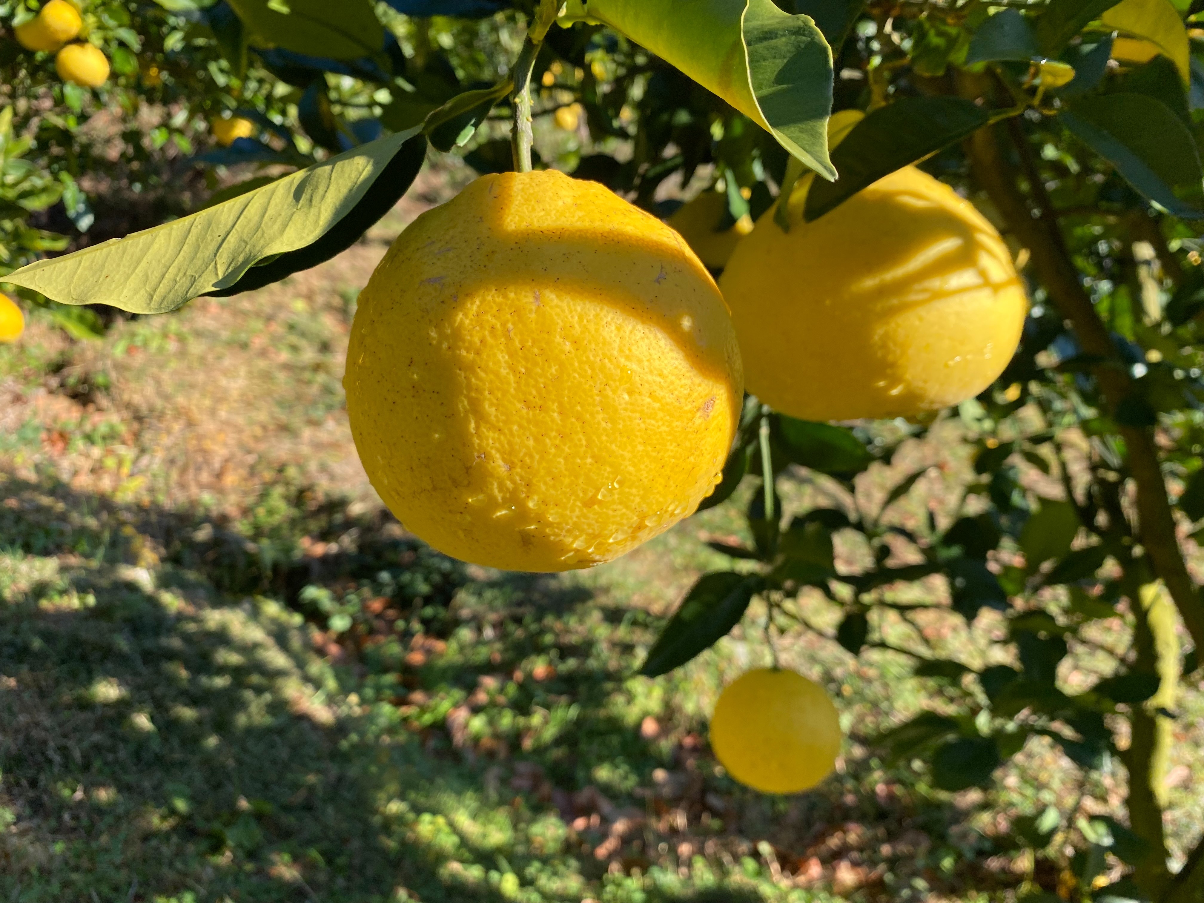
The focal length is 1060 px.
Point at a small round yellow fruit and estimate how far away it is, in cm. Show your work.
Position in the image: (542, 373)
Edge pixels: (441, 207), (640, 540)
Span in the image = √((640 - 441)² + (540 - 207)²) = 388 px
Actual span ≈ 9.6 cm
Distance = focal length · actual span / span in the image = 1060 · 9.6 / 388 = 26.2 cm
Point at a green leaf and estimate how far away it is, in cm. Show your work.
Position in the image: (892, 144)
Edge pixels: (803, 207), (969, 101)
Span in the image = √((969 - 803)² + (207 - 101)²) = 197 px
Actual span ≈ 5.7 cm
Distance = focal length · actual span / span in the image = 1060 · 5.7 / 197 = 30.7 cm
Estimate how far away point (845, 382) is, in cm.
32.1
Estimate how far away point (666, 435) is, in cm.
26.7
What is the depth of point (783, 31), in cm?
22.1
